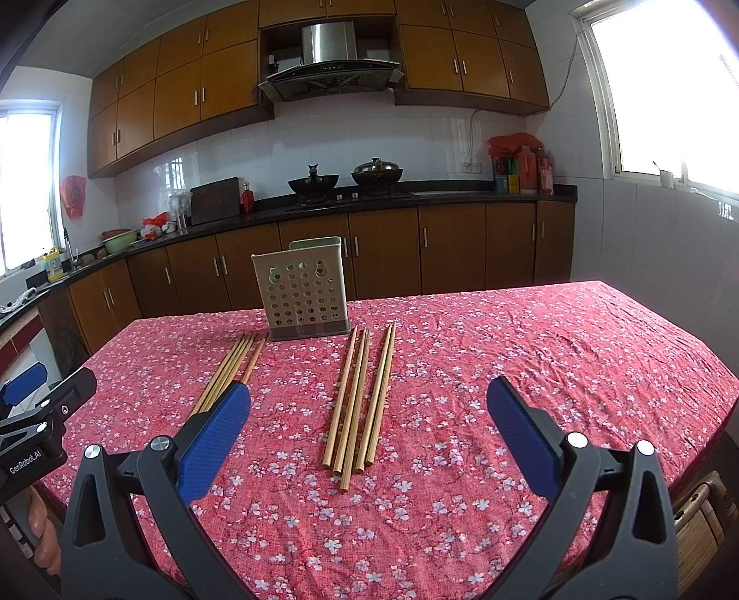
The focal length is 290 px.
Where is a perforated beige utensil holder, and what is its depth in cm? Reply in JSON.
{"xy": [301, 280], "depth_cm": 40.4}
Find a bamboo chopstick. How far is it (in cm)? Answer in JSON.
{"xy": [347, 361], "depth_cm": 36.4}
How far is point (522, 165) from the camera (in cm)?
160.6
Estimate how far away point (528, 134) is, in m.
1.700
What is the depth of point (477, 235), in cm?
154.4
